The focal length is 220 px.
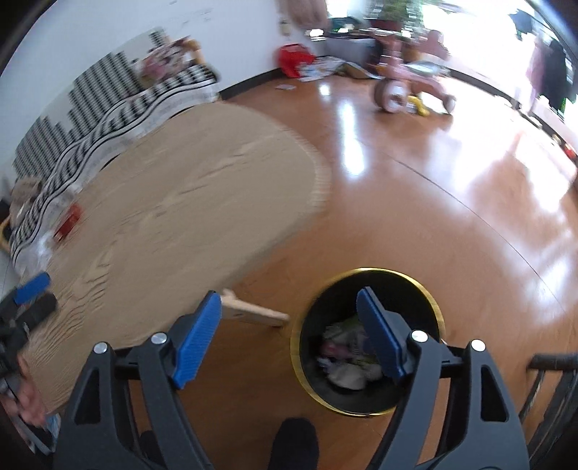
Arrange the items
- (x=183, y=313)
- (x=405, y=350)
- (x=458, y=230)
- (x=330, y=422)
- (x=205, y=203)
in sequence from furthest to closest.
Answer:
(x=458, y=230)
(x=330, y=422)
(x=205, y=203)
(x=183, y=313)
(x=405, y=350)

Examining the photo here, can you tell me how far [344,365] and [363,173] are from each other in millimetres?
715

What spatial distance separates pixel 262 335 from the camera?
0.57 m

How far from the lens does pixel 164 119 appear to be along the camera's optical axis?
0.82 m

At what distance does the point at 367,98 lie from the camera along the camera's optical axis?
1.25 meters

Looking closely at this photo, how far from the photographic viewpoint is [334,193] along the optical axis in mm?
814

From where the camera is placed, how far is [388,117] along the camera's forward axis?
1075 millimetres

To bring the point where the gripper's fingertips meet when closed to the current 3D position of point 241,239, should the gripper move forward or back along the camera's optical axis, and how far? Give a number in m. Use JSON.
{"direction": "forward", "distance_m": 0.074}

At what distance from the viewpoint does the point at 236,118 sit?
1.184 feet

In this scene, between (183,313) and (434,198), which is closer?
(183,313)

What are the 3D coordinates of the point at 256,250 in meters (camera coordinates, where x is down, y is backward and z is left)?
(0.011, -0.194, 0.030)

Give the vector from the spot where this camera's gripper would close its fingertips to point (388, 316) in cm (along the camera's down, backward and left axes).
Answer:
(-0.2, 4.5, -4.1)

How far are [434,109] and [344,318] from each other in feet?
5.03

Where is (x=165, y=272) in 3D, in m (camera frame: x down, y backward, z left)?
(0.036, -0.198, 0.128)

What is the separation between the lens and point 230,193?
0.24 metres

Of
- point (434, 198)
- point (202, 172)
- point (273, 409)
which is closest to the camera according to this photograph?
point (202, 172)

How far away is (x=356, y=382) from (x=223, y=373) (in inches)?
14.30

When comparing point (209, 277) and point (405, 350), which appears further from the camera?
point (209, 277)

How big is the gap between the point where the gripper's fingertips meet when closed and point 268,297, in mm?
531

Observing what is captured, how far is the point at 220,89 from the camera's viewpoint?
1560 mm

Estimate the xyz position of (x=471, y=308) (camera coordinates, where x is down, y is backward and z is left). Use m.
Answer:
(0.219, -0.479, -0.554)

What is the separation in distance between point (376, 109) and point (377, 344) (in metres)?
1.45

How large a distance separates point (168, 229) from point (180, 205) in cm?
3.6

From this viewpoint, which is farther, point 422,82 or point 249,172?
point 422,82

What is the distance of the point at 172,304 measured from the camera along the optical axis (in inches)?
6.97

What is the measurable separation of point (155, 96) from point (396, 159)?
1166 millimetres

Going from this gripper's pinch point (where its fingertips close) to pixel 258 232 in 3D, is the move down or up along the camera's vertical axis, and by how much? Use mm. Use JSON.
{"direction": "up", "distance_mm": 41}
